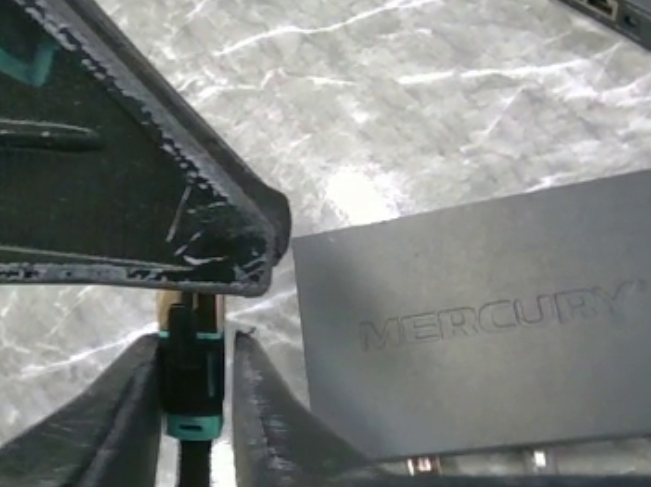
With +z pointing forward from the camera, does the plug at (x=191, y=380) have the lesser z coordinate compared with the switch at (x=523, y=312)?
yes

If the gripper must move toward the switch at (x=523, y=312), should it shift left or right in the camera image?
right

First claim: the switch at (x=523, y=312) is not nearer the camera than the plug at (x=191, y=380). Second claim: the plug at (x=191, y=380) is not nearer the camera than the switch at (x=523, y=312). Which is accurate, the second claim or the first claim?
the first claim

For the plug at (x=191, y=380) to have a smaller x coordinate than the switch at (x=523, y=312), which way must the x-axis increase across the image: left or right?
right

